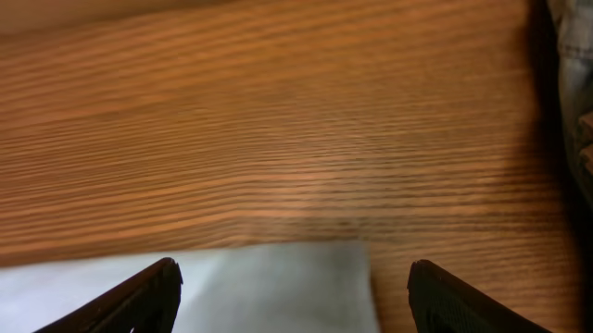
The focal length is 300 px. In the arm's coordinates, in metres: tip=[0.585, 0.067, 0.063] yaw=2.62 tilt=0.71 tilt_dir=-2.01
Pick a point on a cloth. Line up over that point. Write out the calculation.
Cloth: pixel (287, 288)
Spot straight below the gripper: (303, 266)
Error right in the picture ≈ -0.008 m
Error up in the picture ≈ -0.012 m
Picture right, in the arm's axes = (cos(yaw), sin(yaw)) = (cos(2.62), sin(2.62)) = (-0.867, 0.498)
Picture up, in the arm's axes = (-sin(yaw), cos(yaw)) = (-0.498, -0.867)
Move = error right * picture right + error up * picture up = -0.008 * (-0.867, 0.498) + (-0.012) * (-0.498, -0.867) = (0.013, 0.006) m
Goal = tip + move = (0.585, 0.067) + (0.013, 0.006) = (0.598, 0.073) m
Length of the move = sqrt(0.013^2 + 0.006^2) = 0.014 m
Lined up before the move (within 0.02 m)? 0.014 < 0.02, so yes
